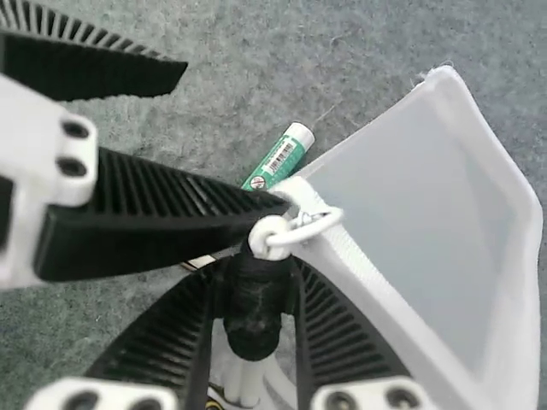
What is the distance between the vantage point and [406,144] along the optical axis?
0.284m

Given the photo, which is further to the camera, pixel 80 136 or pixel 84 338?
pixel 84 338

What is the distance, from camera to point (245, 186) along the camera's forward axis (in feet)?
0.822

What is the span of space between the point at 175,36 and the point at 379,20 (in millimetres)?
163

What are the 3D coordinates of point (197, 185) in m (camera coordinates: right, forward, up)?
(-0.021, 0.097, 0.005)

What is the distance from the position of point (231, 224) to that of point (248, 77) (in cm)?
21.3

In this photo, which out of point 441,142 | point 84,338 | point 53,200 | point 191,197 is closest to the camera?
point 53,200

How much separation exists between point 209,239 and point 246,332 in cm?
3.2

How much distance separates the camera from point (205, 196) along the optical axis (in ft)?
0.318

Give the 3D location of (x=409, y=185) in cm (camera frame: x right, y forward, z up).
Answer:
(9.1, 27.3, 1.4)

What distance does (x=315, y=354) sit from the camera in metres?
0.087

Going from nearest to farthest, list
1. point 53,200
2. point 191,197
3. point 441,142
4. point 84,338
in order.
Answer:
point 53,200 → point 191,197 → point 84,338 → point 441,142

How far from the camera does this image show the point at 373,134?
0.282 m

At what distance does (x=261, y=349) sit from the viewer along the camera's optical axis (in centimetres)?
11.1

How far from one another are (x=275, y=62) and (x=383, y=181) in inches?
4.75

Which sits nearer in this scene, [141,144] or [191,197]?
[191,197]

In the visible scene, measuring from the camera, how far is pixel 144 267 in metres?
0.085

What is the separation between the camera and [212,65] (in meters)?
0.284

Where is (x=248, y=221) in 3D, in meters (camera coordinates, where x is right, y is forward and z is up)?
(-0.009, 0.103, -0.004)

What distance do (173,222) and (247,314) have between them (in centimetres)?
3.8

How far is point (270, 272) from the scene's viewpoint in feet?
0.356

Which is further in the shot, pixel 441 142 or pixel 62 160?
pixel 441 142

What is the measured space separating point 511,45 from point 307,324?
0.344 meters
